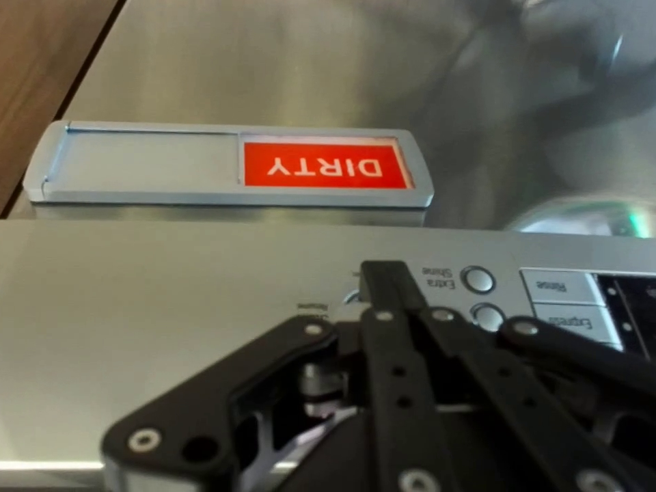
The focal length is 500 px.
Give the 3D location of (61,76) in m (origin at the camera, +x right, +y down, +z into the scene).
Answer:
(-0.163, -0.104, 0.295)

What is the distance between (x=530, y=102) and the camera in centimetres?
32.8

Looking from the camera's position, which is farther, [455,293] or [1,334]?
[455,293]

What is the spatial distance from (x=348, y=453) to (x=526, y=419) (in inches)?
1.19

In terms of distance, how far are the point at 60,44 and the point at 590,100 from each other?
35.1 centimetres

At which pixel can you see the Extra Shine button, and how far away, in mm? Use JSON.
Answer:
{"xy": [476, 280], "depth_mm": 193}

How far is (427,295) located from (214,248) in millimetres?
81

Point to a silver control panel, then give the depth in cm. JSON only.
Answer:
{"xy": [109, 327], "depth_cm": 16.4}

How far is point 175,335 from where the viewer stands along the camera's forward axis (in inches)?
6.48

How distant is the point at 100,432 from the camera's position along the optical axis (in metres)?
0.14

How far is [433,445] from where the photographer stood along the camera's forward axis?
7.7 cm

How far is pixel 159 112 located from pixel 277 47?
11.0 centimetres

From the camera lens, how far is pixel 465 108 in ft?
1.02

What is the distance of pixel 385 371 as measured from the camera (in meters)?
0.10

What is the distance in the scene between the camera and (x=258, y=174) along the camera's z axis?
0.23 metres

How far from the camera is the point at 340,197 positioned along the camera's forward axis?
0.724 feet

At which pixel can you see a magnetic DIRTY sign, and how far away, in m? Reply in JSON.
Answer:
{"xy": [123, 164], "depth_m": 0.218}

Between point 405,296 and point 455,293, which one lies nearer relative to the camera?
point 405,296

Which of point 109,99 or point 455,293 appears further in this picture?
point 109,99

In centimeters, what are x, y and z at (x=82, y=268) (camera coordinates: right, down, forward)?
(-9.0, 0.8, 17.7)
